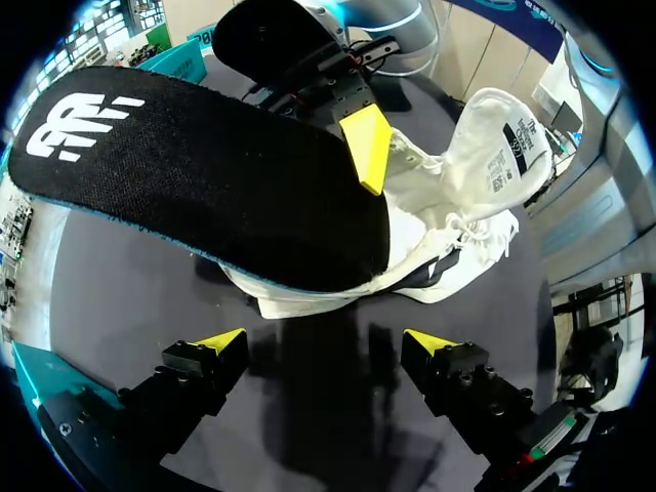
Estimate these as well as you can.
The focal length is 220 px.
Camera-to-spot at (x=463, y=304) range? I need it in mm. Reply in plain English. It's 195 millimetres away.
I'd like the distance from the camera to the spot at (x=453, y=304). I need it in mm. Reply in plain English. Depth: 195 millimetres.
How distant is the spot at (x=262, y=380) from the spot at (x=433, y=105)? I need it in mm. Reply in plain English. approx 547 millimetres
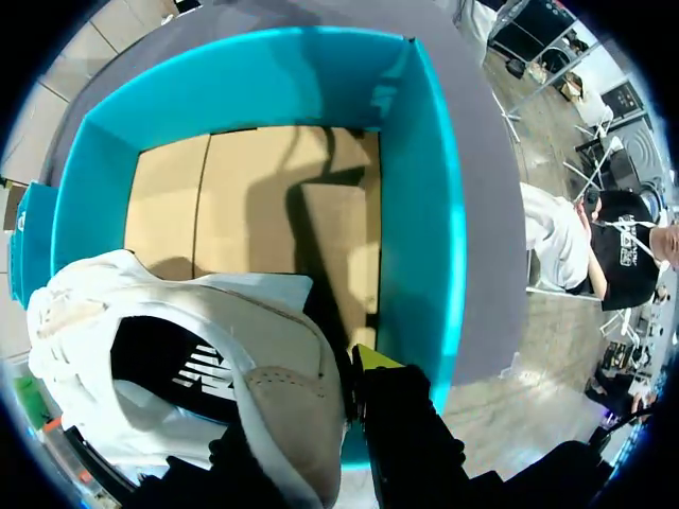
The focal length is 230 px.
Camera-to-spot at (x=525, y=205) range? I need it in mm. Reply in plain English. It's 261 millimetres away.
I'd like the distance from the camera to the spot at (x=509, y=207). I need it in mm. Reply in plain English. Depth: 250 millimetres.
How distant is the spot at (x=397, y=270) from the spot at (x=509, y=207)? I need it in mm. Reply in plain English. approx 229 millimetres
